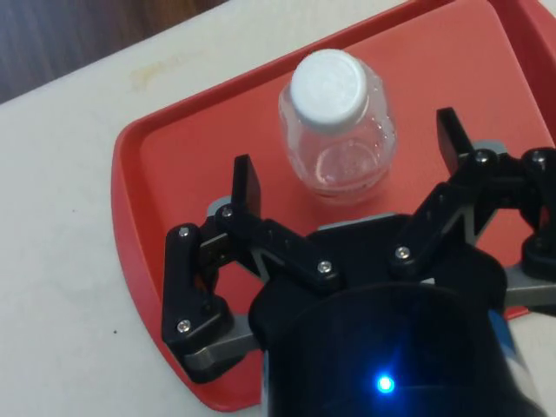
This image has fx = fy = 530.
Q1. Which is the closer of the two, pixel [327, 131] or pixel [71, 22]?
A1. Pretty sure it's pixel [327, 131].

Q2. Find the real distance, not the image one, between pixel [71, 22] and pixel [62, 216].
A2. My estimate is 0.198 meters.

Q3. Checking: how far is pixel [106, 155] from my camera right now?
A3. Roughly 0.483 meters from the viewpoint.

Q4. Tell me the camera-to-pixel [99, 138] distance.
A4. Roughly 0.485 meters.

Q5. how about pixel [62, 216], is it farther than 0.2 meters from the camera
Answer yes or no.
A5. Yes

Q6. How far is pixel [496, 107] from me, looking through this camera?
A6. It's about 0.426 meters away.

